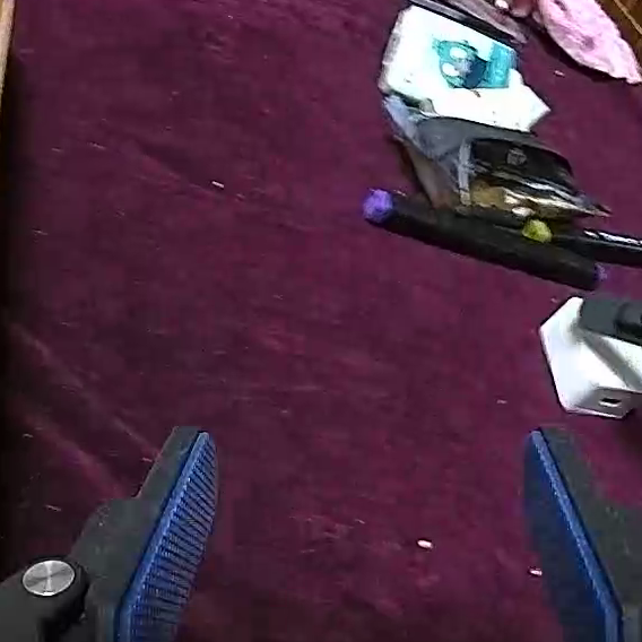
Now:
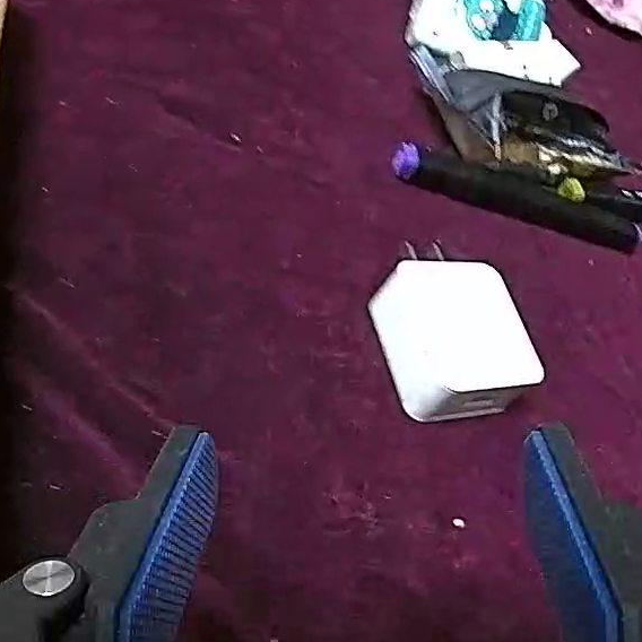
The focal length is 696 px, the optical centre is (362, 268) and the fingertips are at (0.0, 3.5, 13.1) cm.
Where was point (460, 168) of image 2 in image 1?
[429, 214]
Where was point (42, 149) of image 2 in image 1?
[35, 193]
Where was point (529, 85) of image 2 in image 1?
[497, 131]
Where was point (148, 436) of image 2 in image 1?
[138, 462]
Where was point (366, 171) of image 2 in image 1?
[340, 216]
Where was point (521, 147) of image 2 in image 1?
[488, 191]
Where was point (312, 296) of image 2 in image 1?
[288, 334]
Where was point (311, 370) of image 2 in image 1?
[287, 402]
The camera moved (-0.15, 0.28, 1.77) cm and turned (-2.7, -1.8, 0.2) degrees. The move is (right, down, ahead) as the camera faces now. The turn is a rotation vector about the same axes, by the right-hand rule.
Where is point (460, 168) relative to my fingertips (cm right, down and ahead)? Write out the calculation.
Match in image 1: (429, 214)
Lens distortion: small
Corrected for the turn = (429, 214) rotated by (2.7, 1.8, -0.2) degrees = (451, 180)
Disparity in y = 180 - 168 = 12 px
Pixels from centre = 180 - 268 = -88 px
Depth = (focal length × move down - pixels from centre × move ahead) / disparity = (696 × 0.28 - (-88) × 1.77) / 12 = (194.88 - (-155.76)) / 12 = 350.64 / 12 = 29.2 cm
Right of the camera = (x - centre x) × depth / focal length = (460 - 362) × 29.2 / 696 = 4.1 cm
Down from the camera = (y - centre y) × depth / focal length = (168 - 268) × 29.2 / 696 = -4.2 cm
From the fingertips = (right, down, depth) - fingertips = (4.1, -4.2, 29.2) - (0.0, 3.5, 13.1) = (4.1, -7.7, 16.1) cm
Between the fingers? no
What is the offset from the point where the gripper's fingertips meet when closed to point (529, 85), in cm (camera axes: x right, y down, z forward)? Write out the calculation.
Match in image 1: (497, 131)
Lens distortion: too large to triangulate
Depth ≈ 32.6 cm
Right of the camera ≈ 8.2 cm
Down from the camera ≈ -9.0 cm
From the fingertips = (right, down, depth) - fingertips = (8.2, -9.0, 32.6) - (0.0, 3.5, 13.1) = (8.2, -12.5, 19.5) cm
Between the fingers? no
